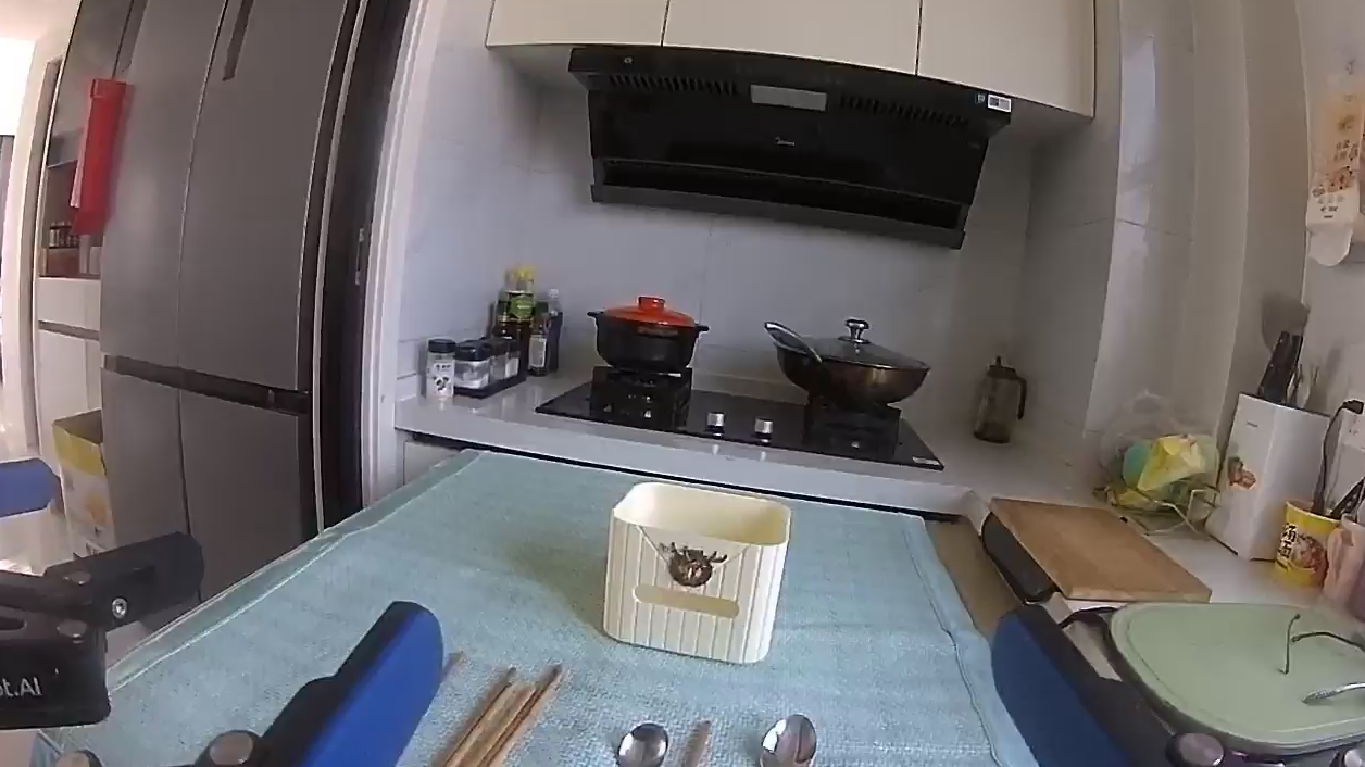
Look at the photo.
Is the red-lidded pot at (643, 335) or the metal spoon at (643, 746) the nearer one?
The metal spoon is nearer the lens.
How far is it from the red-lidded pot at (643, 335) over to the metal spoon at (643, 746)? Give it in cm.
Around 96.0 centimetres.
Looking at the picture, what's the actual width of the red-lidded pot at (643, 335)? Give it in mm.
207 millimetres or so.
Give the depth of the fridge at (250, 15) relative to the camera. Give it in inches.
Its depth is about 38.7 inches.
